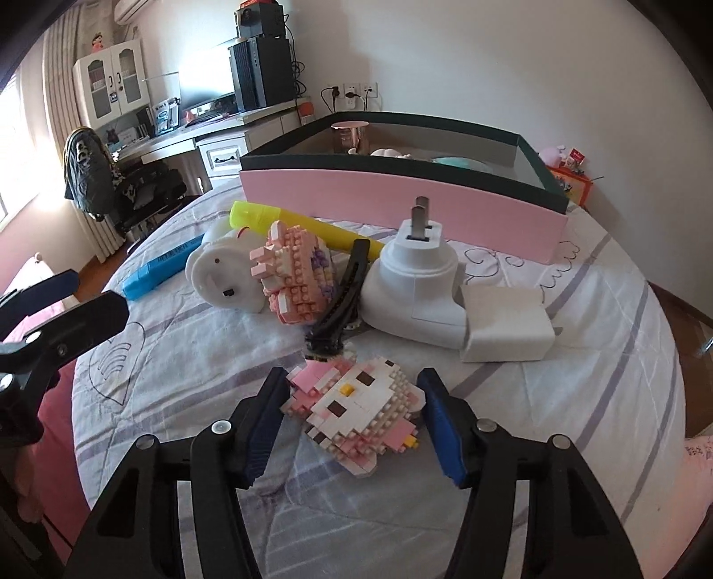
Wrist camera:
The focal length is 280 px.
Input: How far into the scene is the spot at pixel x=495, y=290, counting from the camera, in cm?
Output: Depth: 13.6 cm.
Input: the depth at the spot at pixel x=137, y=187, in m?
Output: It's roughly 1.225 m from the lens.
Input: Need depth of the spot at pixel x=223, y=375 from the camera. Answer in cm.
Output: It's roughly 13.0 cm from the lens.
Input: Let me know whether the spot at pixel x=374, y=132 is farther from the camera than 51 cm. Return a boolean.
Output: False
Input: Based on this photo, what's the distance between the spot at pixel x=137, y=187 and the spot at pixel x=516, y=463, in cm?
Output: 198.2 cm
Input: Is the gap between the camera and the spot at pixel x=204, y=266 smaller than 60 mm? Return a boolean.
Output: False
